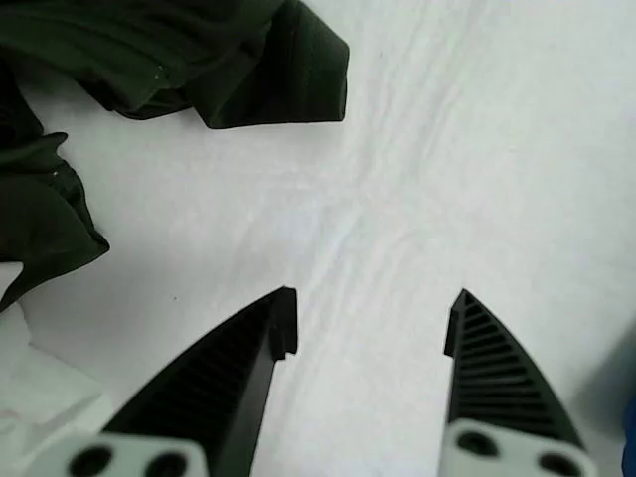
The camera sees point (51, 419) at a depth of 20.2 centimeters.
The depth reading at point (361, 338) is 20.4 centimeters.
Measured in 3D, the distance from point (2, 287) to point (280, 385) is 12.2 centimeters.
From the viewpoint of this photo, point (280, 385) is 21.3 centimeters away.
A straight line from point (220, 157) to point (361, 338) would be 10.0 centimeters long.
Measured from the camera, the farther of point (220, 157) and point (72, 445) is point (220, 157).
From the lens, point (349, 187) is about 17.7 centimeters away.
